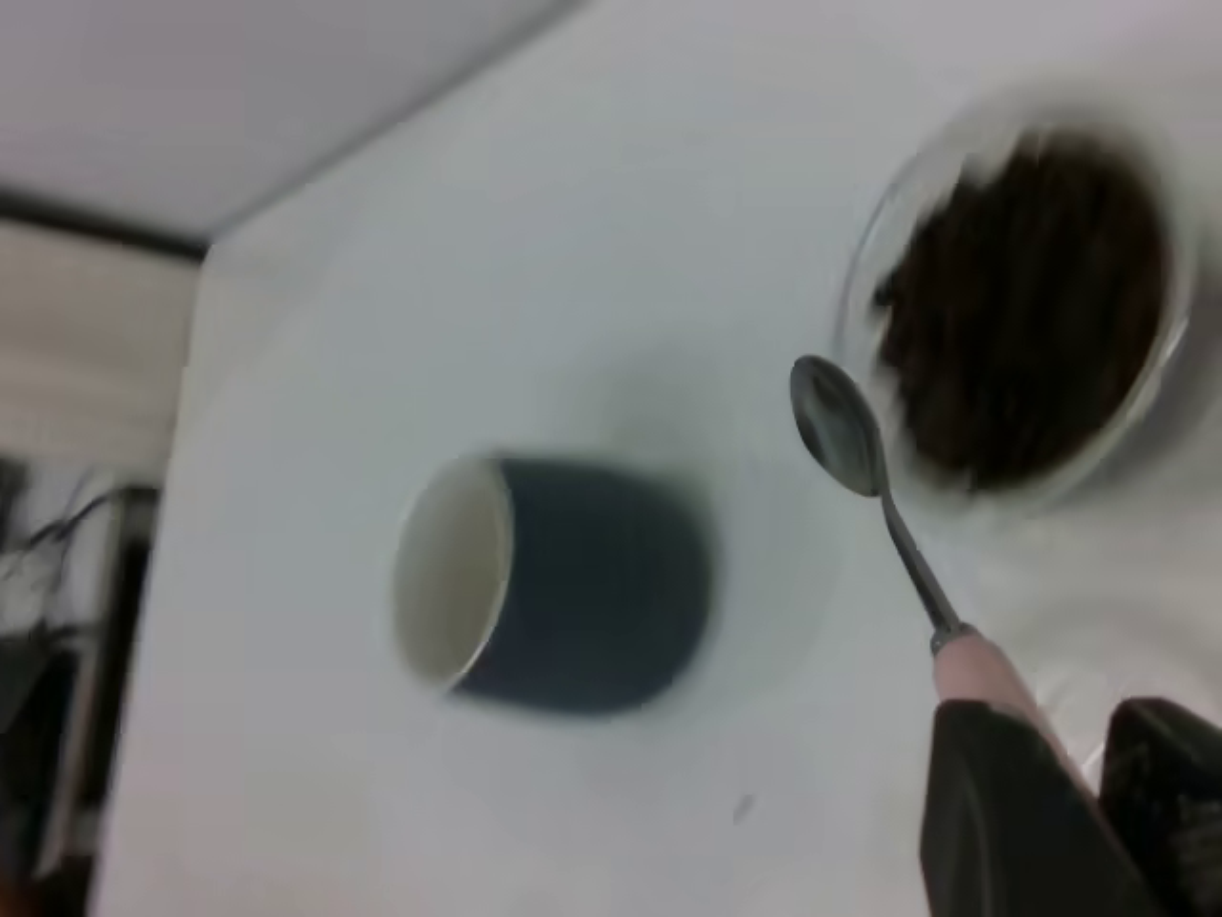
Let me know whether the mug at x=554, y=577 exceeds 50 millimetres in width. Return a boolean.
True
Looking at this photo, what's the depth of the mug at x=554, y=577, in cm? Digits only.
36.7
